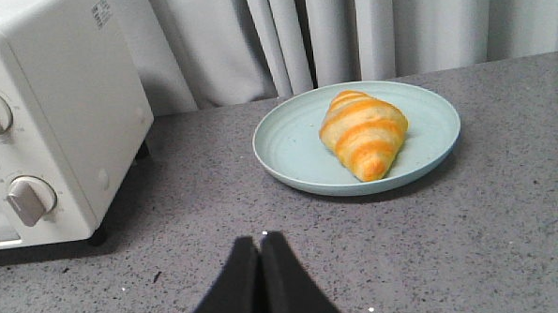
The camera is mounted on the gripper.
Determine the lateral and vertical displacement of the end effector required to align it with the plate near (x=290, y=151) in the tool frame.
3.4 centimetres to the right, 10.5 centimetres down
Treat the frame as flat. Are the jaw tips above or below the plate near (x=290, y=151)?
below
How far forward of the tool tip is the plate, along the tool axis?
about 34.8 centimetres
